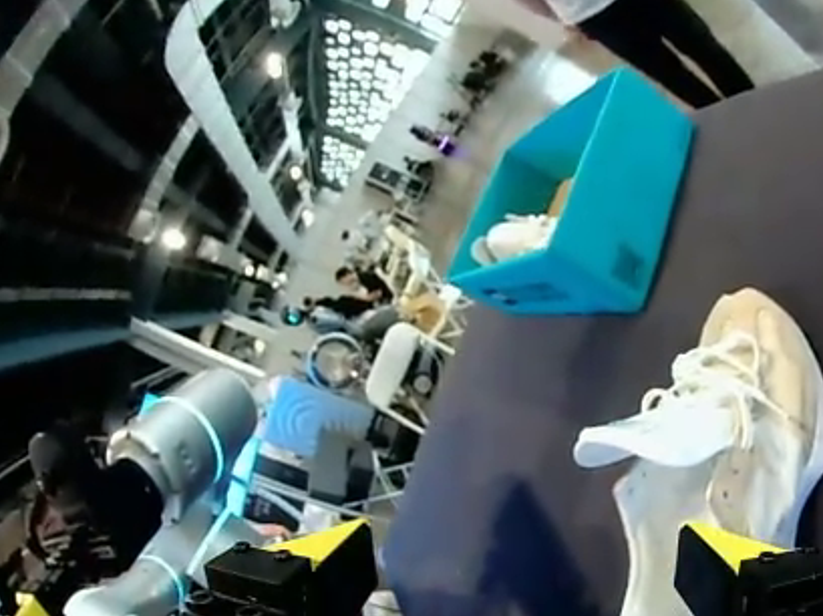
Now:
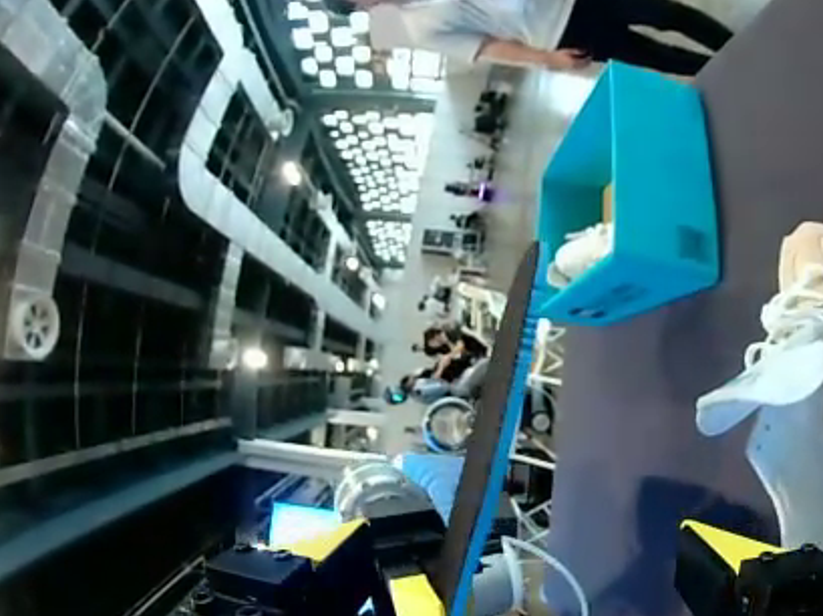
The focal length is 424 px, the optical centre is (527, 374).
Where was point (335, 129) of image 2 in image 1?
[332, 37]
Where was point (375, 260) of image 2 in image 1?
[318, 176]
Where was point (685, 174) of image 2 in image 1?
[646, 198]
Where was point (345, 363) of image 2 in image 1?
[255, 268]
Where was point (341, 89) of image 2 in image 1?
[355, 0]
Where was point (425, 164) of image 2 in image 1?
[402, 99]
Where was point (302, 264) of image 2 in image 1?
[249, 158]
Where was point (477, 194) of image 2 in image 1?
[438, 145]
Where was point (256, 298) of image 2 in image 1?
[193, 178]
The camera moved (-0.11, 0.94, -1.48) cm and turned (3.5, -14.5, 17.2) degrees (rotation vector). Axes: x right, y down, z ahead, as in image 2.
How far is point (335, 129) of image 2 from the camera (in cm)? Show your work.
In image 1: (332, 37)
Lens distortion: too large to triangulate
Depth ≈ 653.8 cm
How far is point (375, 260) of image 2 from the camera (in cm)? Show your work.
In image 1: (318, 176)
Lens distortion: too large to triangulate
Depth ≈ 781.4 cm
